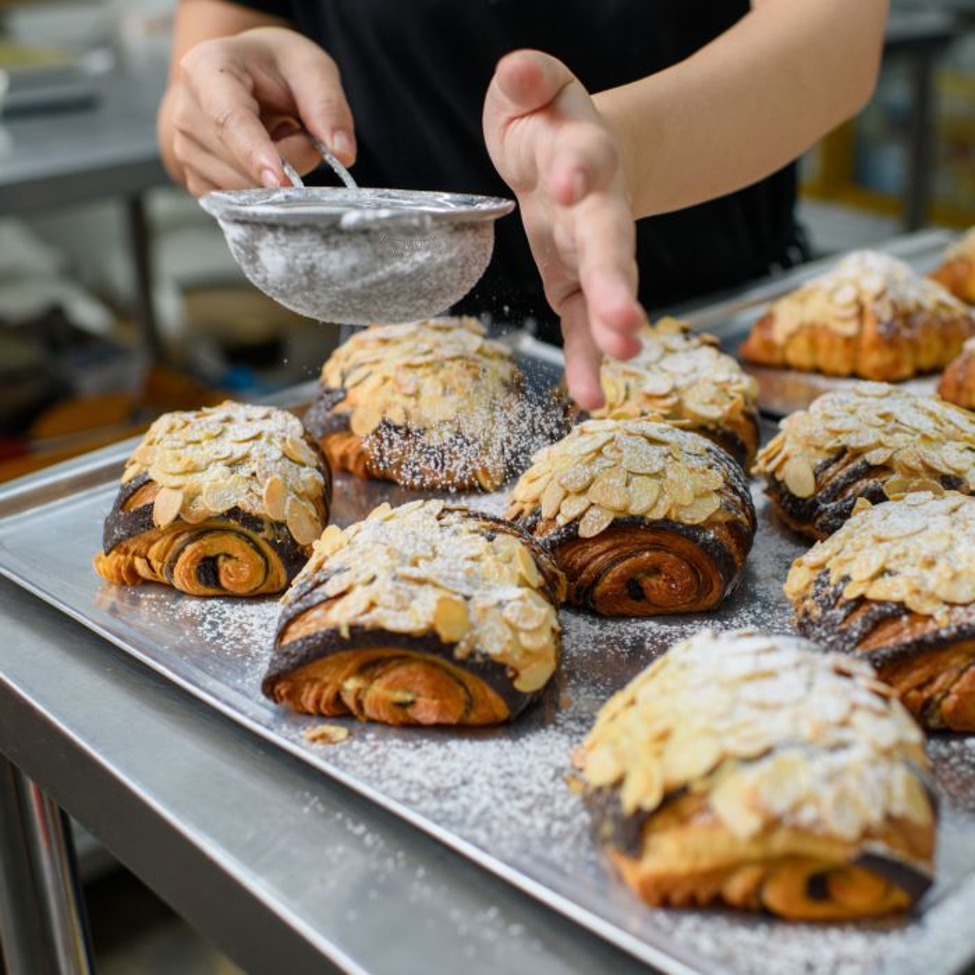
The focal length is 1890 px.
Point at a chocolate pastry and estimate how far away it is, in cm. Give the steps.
Pixel: (761, 783)
Endpoints: (585, 741), (933, 825)
Apparent size = √((933 - 585)² + (825 - 741)²) = 358 px
Physical size ≈ 11.8 cm
Depth = focal length · physical size / apparent size = 1890 · 11.8 / 358 = 62.3 cm
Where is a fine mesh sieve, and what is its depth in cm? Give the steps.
Pixel: (358, 248)
Endpoints: (227, 240), (489, 256)
Apparent size = √((489 - 227)² + (256 - 240)²) = 262 px
Physical size ≈ 10.0 cm
Depth = focal length · physical size / apparent size = 1890 · 10.0 / 262 = 72.1 cm
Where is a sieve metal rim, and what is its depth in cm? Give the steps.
Pixel: (353, 209)
Endpoints: (199, 204), (511, 209)
Apparent size = √((511 - 199)² + (209 - 204)²) = 312 px
Physical size ≈ 12.1 cm
Depth = focal length · physical size / apparent size = 1890 · 12.1 / 312 = 73.3 cm
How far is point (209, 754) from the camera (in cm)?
72.6
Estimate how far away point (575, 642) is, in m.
0.796
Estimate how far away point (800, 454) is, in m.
0.896
